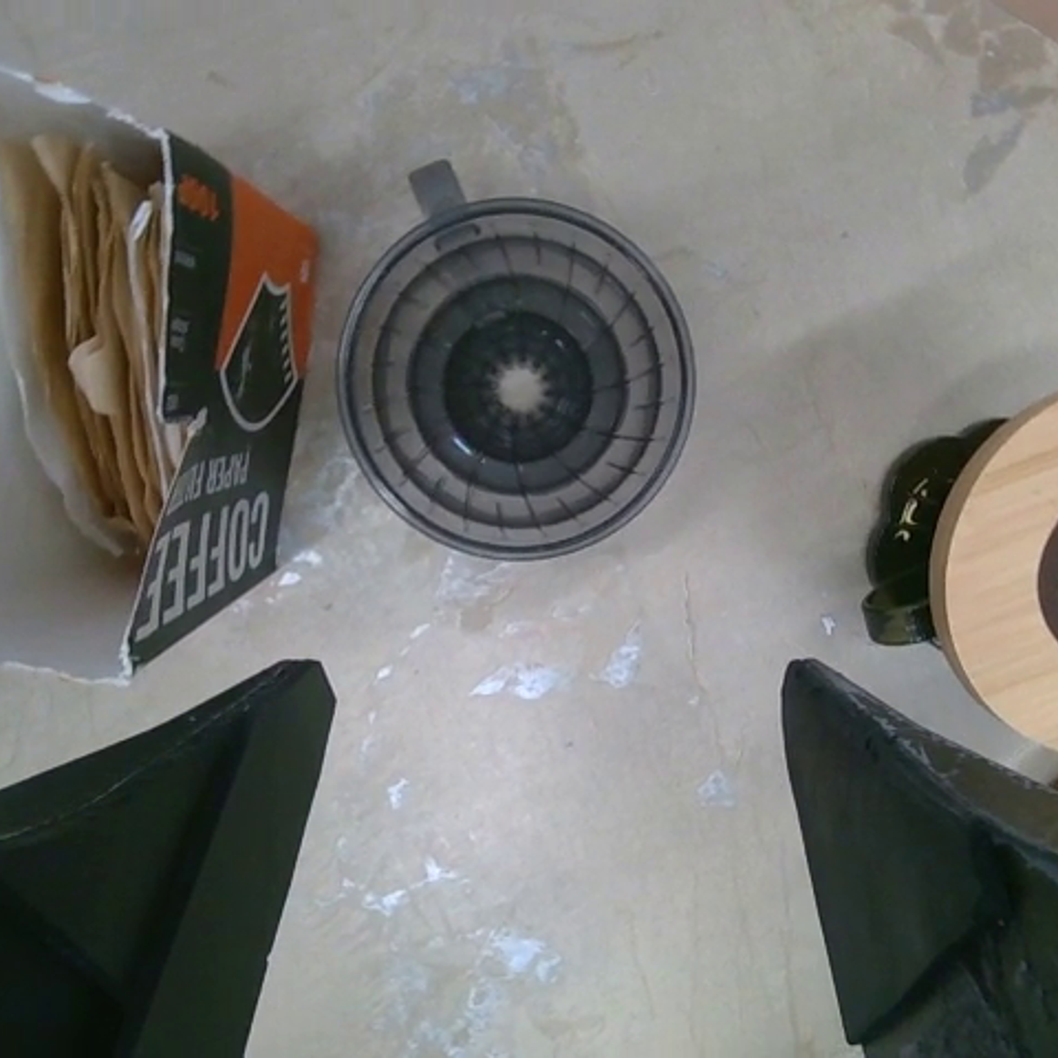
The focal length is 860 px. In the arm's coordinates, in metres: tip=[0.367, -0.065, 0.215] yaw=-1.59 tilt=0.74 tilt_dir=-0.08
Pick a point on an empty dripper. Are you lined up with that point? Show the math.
Empty dripper: pixel (516, 391)
Where the gripper would land if it went straight down: (542, 551)
Offset right in the picture ≈ -0.010 m
Offset up in the picture ≈ 0.064 m
Picture right, in the arm's axes = (cos(yaw), sin(yaw)) = (cos(-1.59), sin(-1.59)) = (-0.019, -1.000)
Picture up, in the arm's axes = (-sin(yaw), cos(yaw)) = (1.000, -0.019)
Move = offset right × picture right + offset up × picture up = -0.010 × (-0.019, -1.000) + 0.064 × (1.000, -0.019) = (0.064, 0.009) m
Target = tip + move = (0.367, -0.065) + (0.064, 0.009) = (0.431, -0.056) m
Length of the move = √(0.064² + 0.009²) = 0.065 m
Lined up (within 0.02 m)? 0.065 ≥ 0.02, so no
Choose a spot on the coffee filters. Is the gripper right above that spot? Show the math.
Coffee filters: pixel (78, 309)
Where the gripper would land if it went straight down: (542, 551)
Offset right in the picture ≈ -0.118 m
Offset up in the picture ≈ 0.076 m
Picture right, in the arm's axes = (cos(yaw), sin(yaw)) = (cos(-1.59), sin(-1.59)) = (-0.019, -1.000)
Picture up, in the arm's axes = (-sin(yaw), cos(yaw)) = (1.000, -0.019)
Move = offset right × picture right + offset up × picture up = -0.118 × (-0.019, -1.000) + 0.076 × (1.000, -0.019) = (0.078, 0.117) m
Target = tip + move = (0.367, -0.065) + (0.078, 0.117) = (0.445, 0.052) m
Length of the move = √(0.078² + 0.117²) = 0.141 m
Lined up (within 0.02 m)? 0.141 ≥ 0.02, so no
